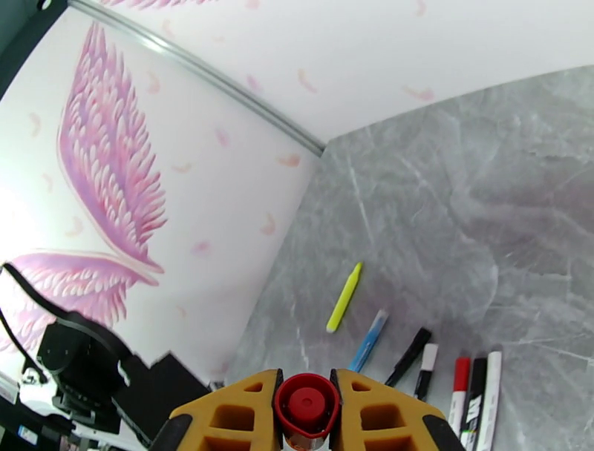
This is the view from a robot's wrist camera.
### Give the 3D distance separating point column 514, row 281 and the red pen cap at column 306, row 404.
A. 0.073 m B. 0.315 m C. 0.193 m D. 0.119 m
B

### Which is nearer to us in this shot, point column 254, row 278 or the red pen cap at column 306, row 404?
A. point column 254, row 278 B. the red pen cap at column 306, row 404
B

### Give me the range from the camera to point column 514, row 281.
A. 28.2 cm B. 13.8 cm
A

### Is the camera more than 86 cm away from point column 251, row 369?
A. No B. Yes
A

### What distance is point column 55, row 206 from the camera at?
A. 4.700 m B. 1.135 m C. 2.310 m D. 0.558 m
D

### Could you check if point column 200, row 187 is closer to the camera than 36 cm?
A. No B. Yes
A

